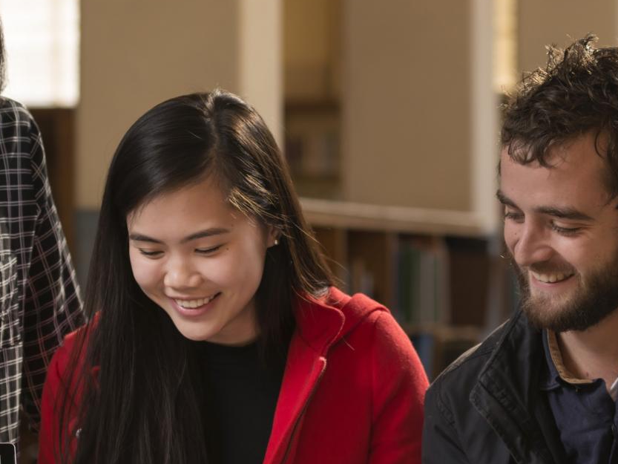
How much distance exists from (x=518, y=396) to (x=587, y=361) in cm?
10

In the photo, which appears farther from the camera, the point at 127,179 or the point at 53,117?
the point at 53,117

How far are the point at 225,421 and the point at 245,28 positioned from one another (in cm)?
180

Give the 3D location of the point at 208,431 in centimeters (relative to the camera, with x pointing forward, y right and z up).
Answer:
(198, -13, -26)

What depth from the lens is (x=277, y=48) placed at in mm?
3967

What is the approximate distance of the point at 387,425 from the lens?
1.94m

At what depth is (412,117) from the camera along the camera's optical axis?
6.29 m

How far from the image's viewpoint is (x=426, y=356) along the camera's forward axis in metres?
5.12

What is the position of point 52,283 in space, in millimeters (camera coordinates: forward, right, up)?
(2285, -393, -78)

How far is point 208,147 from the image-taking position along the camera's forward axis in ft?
6.19

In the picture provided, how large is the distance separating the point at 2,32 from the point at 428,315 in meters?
3.28

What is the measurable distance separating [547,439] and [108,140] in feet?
6.47

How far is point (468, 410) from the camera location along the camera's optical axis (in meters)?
1.86

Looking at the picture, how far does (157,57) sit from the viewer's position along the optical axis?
3634 mm

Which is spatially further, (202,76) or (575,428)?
(202,76)

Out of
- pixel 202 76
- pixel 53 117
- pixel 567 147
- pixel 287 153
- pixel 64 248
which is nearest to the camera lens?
pixel 567 147

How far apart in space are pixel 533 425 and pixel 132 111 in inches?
78.1

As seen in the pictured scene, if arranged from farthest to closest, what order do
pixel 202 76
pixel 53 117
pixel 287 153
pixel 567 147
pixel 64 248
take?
pixel 287 153 > pixel 53 117 > pixel 202 76 > pixel 64 248 > pixel 567 147

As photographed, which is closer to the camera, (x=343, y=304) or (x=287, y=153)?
(x=343, y=304)

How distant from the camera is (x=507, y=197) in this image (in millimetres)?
1786

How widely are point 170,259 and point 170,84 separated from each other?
5.97 feet

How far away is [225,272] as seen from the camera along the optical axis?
1.86 metres

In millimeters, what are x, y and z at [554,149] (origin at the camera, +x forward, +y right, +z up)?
(1757, 281, 95)
